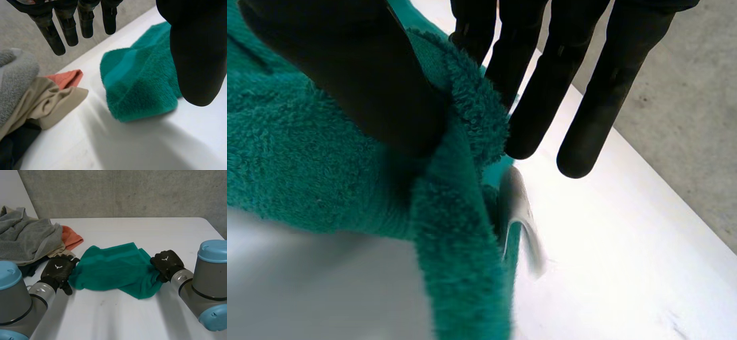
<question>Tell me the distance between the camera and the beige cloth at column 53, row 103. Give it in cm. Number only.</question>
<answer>27.0</answer>
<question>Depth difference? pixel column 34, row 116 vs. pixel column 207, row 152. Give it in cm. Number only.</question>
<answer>13.3</answer>
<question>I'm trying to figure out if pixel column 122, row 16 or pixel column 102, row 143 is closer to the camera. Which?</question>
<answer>pixel column 102, row 143</answer>
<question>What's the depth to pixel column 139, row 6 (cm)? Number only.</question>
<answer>77.1</answer>
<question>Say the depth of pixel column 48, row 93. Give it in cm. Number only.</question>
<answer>27.9</answer>
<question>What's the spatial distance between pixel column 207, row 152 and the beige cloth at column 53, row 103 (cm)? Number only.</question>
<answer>25.0</answer>
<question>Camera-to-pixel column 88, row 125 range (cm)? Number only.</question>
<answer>23.1</answer>
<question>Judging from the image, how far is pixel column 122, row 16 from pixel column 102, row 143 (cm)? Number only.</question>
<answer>72.5</answer>
